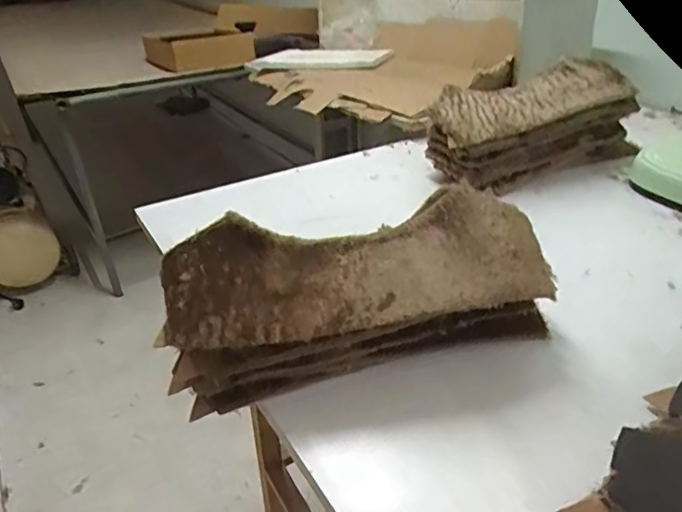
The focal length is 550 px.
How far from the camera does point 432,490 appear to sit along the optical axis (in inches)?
16.28

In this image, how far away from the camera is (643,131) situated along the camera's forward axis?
1.069m

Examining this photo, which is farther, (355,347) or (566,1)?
(566,1)

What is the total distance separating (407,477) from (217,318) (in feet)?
0.648

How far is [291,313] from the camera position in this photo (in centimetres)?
46.9

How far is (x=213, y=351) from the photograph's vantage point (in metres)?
0.447

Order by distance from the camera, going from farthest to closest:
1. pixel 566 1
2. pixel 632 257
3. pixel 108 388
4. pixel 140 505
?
pixel 108 388 → pixel 140 505 → pixel 566 1 → pixel 632 257

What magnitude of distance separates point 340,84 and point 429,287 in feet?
3.343

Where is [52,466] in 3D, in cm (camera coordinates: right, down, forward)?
(-67.3, 49.0, 128.3)

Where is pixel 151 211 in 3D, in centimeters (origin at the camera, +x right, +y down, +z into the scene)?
(-28.1, -6.5, 81.8)

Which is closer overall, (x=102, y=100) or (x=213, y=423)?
(x=213, y=423)

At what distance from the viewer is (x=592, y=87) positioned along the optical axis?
0.883m

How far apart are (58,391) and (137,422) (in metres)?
0.263

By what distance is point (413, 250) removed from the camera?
1.718 ft

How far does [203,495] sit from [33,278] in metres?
1.080

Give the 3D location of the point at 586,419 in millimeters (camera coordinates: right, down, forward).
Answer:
(204, 136, 458)

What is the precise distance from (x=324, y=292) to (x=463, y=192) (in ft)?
0.589

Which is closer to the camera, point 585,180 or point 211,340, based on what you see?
point 211,340

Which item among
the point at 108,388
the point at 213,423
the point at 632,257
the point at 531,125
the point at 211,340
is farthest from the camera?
the point at 108,388

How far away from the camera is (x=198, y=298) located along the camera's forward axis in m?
0.465

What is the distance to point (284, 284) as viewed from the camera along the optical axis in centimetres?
49.0

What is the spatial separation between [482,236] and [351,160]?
1.487 ft

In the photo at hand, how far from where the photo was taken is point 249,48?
209.7 cm
